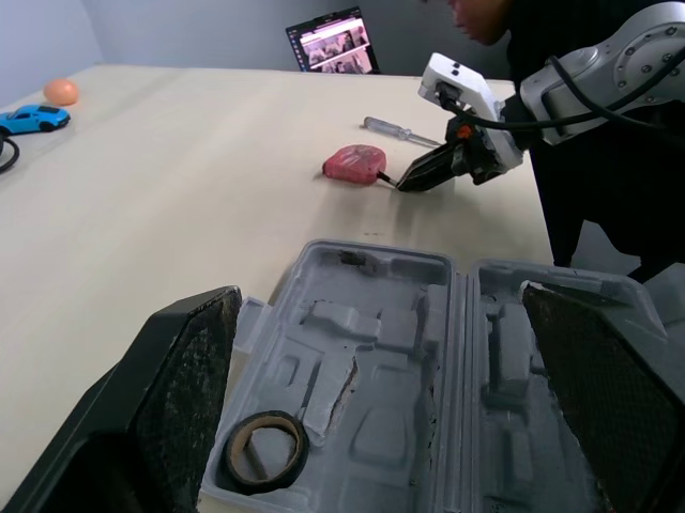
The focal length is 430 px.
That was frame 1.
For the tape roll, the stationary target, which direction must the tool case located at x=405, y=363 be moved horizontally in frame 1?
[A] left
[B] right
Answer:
A
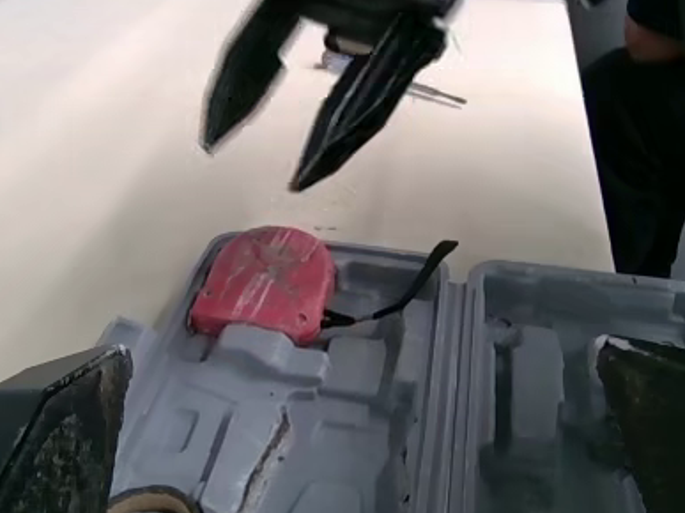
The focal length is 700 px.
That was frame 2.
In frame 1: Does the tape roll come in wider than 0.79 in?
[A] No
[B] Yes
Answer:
B
